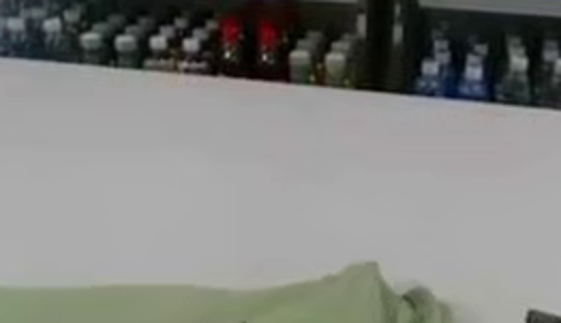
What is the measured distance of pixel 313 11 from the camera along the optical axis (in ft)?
5.077

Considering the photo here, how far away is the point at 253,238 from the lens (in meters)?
0.432

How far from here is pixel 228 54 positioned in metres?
1.420

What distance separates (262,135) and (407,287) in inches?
8.19

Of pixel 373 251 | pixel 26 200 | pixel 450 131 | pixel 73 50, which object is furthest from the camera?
pixel 73 50

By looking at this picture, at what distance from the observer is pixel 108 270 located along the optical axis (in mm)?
409

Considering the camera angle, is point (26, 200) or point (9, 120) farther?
point (9, 120)

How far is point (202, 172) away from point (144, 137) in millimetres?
73

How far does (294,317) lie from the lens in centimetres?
36.4

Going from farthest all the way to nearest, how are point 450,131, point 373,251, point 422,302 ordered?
point 450,131
point 373,251
point 422,302

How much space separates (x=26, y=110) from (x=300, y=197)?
10.23 inches

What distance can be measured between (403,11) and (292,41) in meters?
0.299

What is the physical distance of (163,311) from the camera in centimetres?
37.5

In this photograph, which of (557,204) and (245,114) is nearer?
(557,204)

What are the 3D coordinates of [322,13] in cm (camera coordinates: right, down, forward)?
(9.4, -31.8, 154.4)

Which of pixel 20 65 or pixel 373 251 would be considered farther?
pixel 20 65

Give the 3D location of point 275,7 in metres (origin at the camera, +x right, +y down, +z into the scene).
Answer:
(-0.007, -0.318, 1.494)

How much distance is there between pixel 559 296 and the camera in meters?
0.370

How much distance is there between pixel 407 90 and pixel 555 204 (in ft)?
2.966

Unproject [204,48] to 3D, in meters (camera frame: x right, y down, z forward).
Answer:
(-0.147, -0.226, 1.460)

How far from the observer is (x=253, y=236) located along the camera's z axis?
0.434 m

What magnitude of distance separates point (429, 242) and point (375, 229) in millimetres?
34

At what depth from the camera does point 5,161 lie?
0.527m
